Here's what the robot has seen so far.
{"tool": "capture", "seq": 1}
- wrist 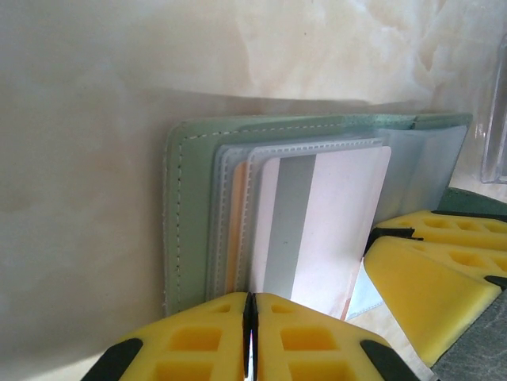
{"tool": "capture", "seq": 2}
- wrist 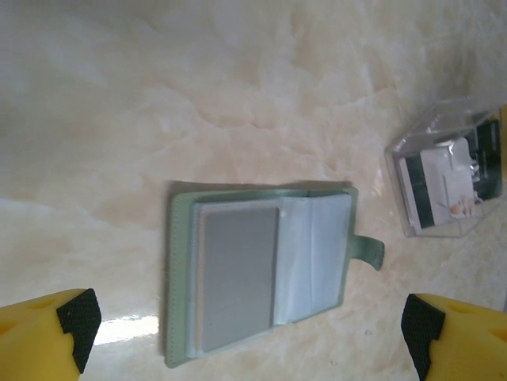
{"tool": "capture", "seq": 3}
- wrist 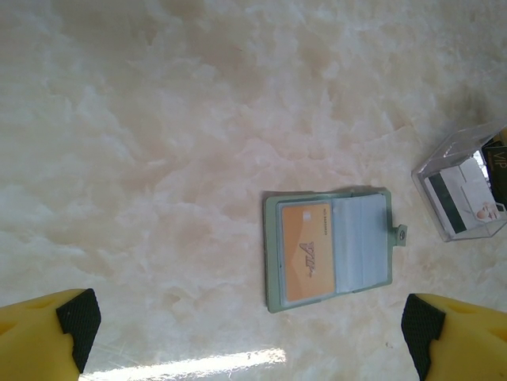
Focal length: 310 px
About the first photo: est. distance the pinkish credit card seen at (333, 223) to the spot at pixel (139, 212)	63 millimeters
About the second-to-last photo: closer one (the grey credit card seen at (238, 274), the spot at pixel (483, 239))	the grey credit card seen at (238, 274)
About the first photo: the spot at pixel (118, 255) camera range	75 millimeters
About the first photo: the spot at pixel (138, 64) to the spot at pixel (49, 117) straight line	19 millimeters
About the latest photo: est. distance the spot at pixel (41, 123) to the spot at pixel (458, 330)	248 millimeters
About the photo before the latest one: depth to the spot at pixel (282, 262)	214 millimeters
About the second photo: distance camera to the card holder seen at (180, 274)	177 millimeters
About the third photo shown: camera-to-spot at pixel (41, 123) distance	210 millimeters
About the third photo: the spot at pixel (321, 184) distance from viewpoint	309 millimeters
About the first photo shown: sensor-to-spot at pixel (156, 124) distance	69 millimeters
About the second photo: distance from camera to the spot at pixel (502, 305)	557 millimeters
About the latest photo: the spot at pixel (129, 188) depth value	234 millimeters
